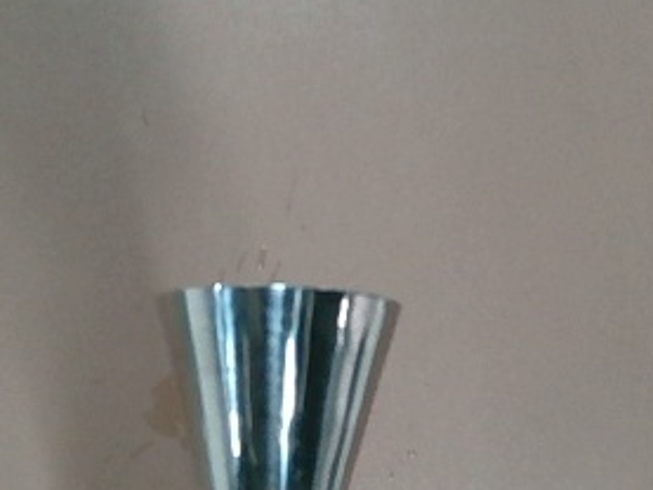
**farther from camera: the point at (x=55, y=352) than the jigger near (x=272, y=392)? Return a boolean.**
True

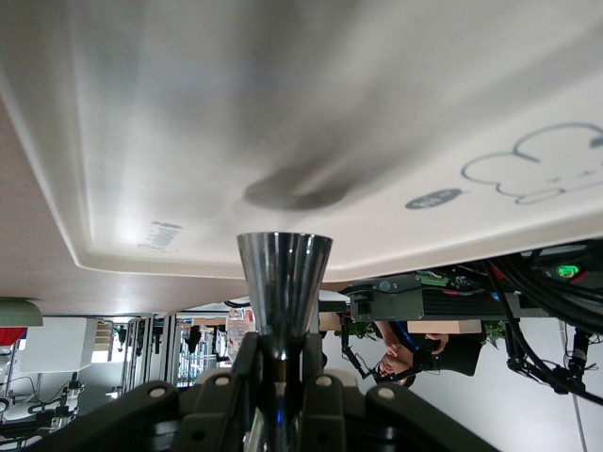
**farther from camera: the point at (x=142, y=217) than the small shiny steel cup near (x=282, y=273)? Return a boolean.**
True

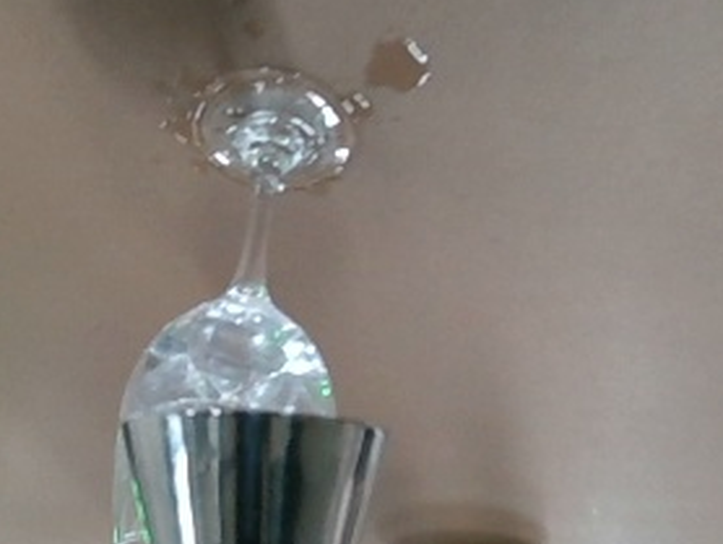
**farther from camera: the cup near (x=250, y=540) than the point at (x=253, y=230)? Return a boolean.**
False

